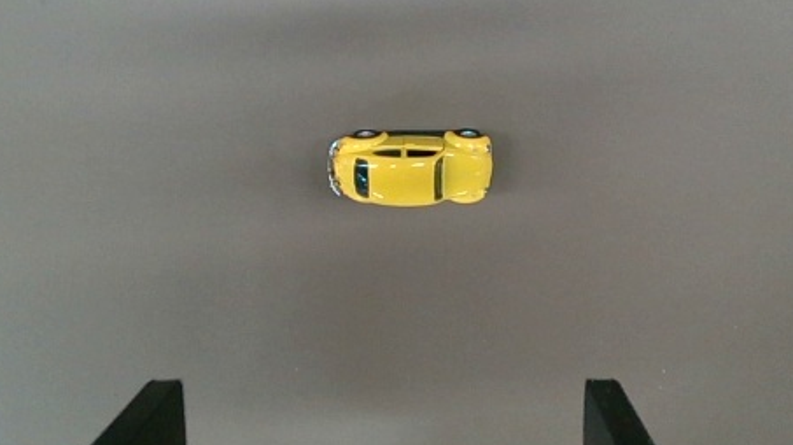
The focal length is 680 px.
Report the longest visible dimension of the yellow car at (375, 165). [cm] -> 10.7 centimeters.
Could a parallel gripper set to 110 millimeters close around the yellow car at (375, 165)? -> Yes.
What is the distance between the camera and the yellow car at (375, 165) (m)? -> 0.428 meters.
